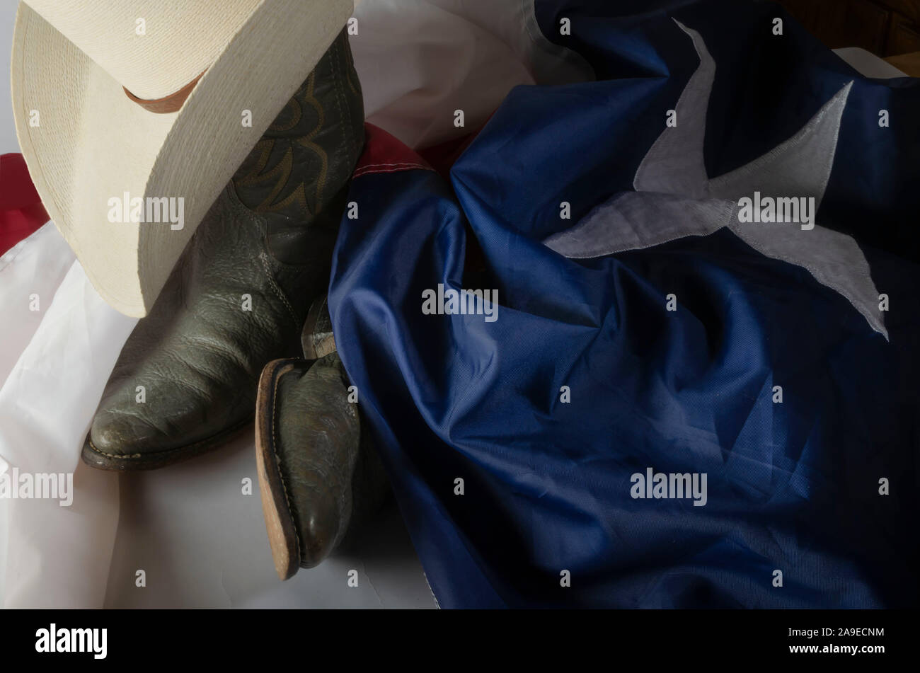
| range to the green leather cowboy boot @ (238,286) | 0.965 m |
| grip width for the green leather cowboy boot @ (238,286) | 0.103 m |
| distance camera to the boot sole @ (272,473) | 0.795 m |
